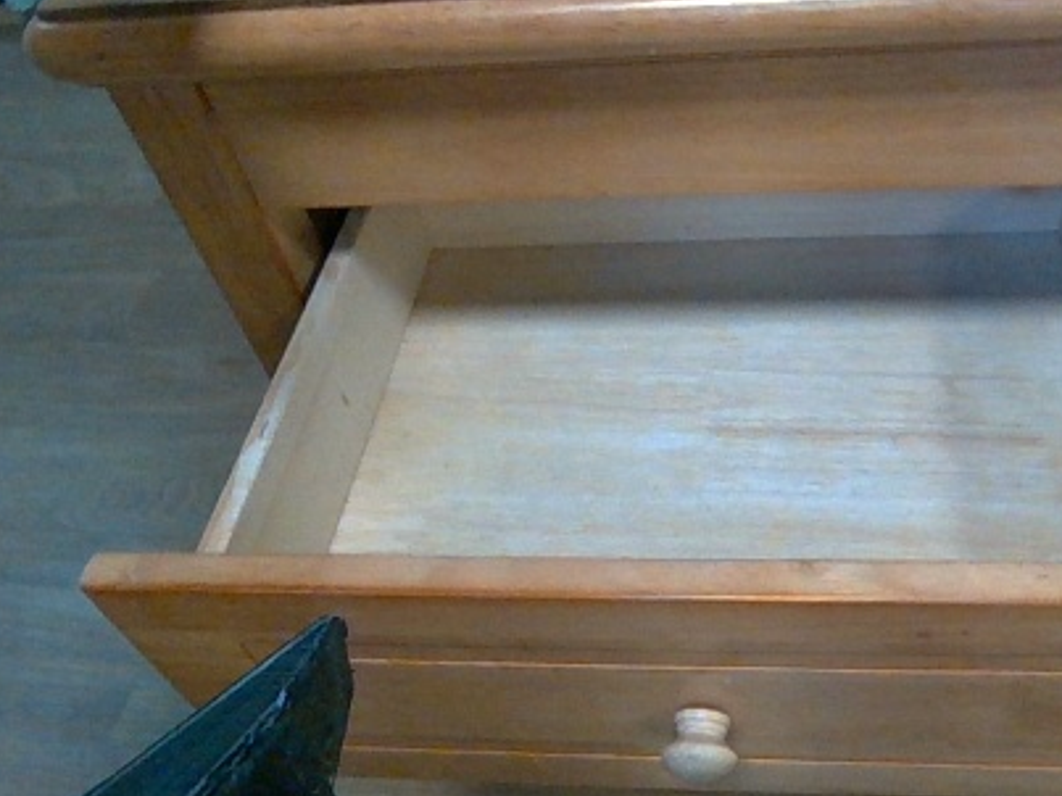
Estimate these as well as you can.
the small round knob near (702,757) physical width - 2 cm
